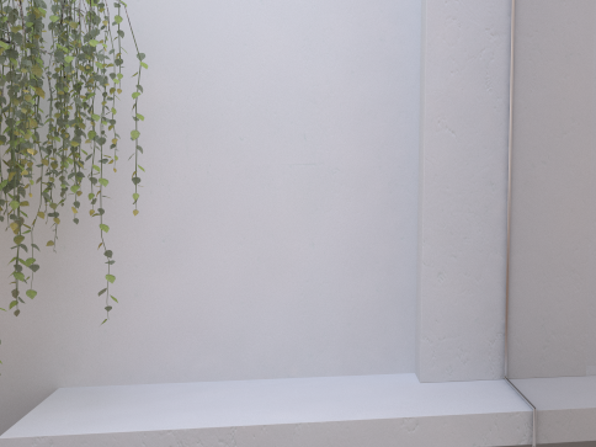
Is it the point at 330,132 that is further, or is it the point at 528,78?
the point at 330,132

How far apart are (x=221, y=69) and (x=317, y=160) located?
0.44 metres

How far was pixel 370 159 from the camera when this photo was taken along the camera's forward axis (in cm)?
369

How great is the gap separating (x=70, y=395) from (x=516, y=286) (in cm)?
145

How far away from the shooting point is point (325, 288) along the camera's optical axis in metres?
3.71

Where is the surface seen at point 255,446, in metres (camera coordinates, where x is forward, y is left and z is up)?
(3.04, 0.10, -0.63)

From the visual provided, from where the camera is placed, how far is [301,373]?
3.72 meters

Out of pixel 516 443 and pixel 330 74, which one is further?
pixel 330 74

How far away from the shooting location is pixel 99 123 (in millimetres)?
3699

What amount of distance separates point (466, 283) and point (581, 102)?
114 centimetres

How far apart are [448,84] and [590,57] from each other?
1.08 m

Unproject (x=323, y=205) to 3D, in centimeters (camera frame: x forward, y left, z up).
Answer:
(370, -9, 6)

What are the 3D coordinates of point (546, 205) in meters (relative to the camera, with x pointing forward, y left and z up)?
(2.90, -0.70, 0.05)

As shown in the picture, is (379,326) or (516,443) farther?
(379,326)

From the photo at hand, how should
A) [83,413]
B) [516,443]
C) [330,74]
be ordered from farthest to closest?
1. [330,74]
2. [83,413]
3. [516,443]

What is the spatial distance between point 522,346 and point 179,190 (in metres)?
1.29

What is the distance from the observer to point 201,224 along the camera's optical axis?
371 centimetres

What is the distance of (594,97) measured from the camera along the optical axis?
2.39 meters

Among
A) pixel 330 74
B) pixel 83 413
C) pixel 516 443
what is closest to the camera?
pixel 516 443

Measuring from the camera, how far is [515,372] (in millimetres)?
3334

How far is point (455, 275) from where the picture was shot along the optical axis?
3.51m

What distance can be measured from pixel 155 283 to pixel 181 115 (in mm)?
570

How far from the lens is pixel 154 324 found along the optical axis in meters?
3.72
